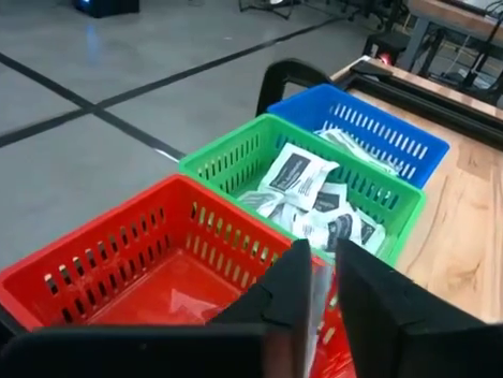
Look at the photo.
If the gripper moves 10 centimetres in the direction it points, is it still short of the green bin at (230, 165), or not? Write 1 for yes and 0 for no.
1
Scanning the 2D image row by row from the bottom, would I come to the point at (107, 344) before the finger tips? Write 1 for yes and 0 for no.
1
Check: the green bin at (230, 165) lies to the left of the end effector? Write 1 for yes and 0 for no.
1
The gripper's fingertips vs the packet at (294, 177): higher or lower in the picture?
lower
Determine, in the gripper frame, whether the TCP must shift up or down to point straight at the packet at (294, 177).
down
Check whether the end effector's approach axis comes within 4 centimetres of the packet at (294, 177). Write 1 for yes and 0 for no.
1
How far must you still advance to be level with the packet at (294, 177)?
7 inches
